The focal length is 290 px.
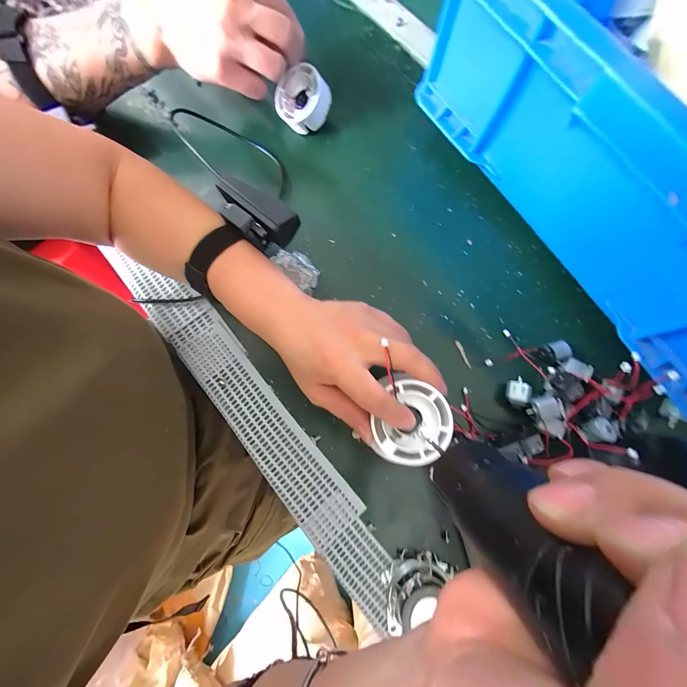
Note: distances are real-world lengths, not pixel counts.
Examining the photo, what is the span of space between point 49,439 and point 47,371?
0.110 feet

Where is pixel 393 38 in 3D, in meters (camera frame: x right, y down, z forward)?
(0.060, -0.371, 0.353)

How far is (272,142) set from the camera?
34.8 cm

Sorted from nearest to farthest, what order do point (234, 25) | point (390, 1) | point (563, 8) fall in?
point (563, 8) < point (234, 25) < point (390, 1)

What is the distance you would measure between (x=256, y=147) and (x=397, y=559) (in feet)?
1.439

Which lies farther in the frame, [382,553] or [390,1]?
[390,1]

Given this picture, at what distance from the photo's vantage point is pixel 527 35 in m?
0.198

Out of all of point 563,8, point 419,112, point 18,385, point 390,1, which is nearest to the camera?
point 18,385

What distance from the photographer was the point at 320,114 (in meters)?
0.316

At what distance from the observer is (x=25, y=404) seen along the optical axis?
5.41 inches

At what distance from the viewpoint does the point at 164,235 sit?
245 millimetres

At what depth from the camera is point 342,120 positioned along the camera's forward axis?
1.117 feet

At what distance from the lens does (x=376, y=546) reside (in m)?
0.255

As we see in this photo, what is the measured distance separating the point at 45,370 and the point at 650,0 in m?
0.565

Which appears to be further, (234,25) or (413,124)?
(413,124)

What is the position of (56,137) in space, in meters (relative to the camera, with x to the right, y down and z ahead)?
(-0.201, -0.145, 0.205)

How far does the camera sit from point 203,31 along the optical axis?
0.244 metres

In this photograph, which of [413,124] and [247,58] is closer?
[247,58]

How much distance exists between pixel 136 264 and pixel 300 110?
9.35 inches

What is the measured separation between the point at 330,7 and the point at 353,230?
1.010 ft

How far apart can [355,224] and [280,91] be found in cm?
16.0

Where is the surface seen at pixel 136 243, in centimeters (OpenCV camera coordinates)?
(-17.6, -8.5, 24.8)

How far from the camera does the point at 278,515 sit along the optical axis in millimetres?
395
